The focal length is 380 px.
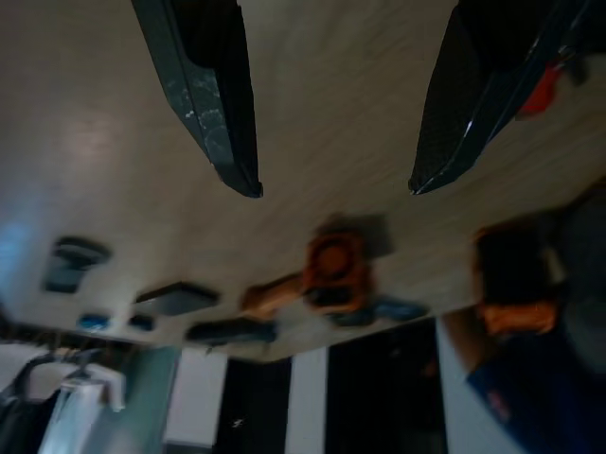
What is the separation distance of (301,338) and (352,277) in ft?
1.618

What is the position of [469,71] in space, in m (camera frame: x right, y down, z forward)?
(0.032, -0.031, 0.072)

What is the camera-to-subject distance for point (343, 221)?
36.9 centimetres

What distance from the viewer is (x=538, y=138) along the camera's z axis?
0.253 metres

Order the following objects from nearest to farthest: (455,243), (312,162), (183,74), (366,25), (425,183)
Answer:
1. (183,74)
2. (425,183)
3. (366,25)
4. (312,162)
5. (455,243)

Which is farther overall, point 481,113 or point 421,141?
point 421,141

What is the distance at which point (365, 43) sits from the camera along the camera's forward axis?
0.640ft

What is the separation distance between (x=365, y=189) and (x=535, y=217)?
16.9 centimetres

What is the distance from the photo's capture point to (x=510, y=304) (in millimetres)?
346

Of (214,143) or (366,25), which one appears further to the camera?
(366,25)

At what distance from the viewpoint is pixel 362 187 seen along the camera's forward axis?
31.4 centimetres

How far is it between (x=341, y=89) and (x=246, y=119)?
157mm

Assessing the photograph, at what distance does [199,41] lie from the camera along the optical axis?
6.6cm

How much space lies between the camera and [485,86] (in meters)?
0.069

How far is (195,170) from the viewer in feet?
0.993

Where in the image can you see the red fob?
[542, 92]

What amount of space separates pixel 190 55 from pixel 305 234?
1.094ft

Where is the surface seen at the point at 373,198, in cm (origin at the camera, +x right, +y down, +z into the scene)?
(6.1, -3.0, 32.9)
